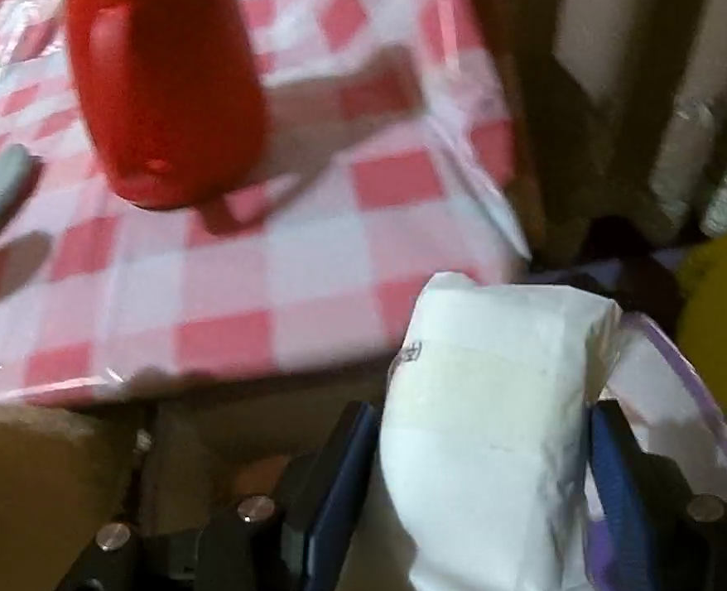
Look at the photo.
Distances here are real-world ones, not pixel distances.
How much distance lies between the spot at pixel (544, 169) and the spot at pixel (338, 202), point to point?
Around 22.3 in, point to point.
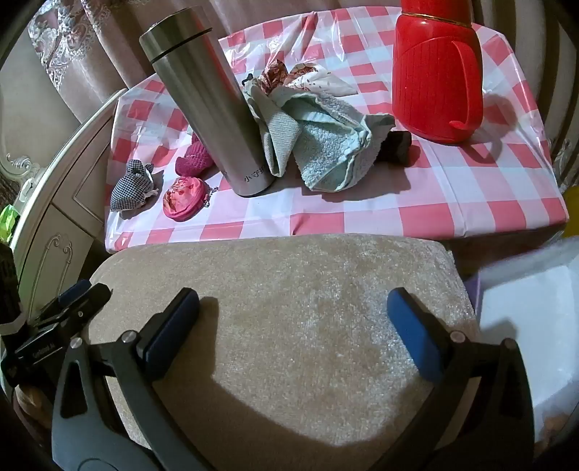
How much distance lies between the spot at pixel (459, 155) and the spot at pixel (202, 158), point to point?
Around 13.9 in, point to point.
